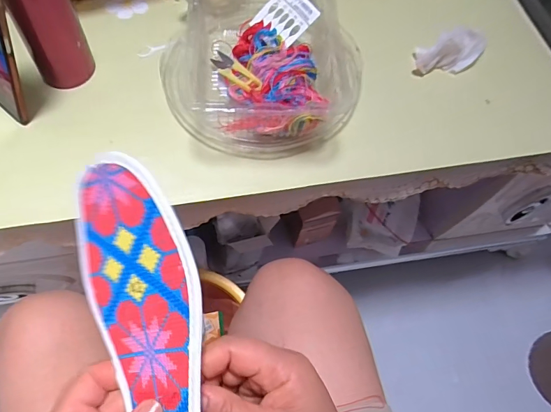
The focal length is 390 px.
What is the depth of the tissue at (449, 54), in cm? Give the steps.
Edge pixels: (413, 72), (484, 37)
Actual size ≈ 9.5 cm
Size in the image = sqrt((484 - 413)^2 + (72 - 37)^2) = 79 px
Depth = focal length * actual size / size in the image = 390 * 9.5 / 79 = 46.9 cm
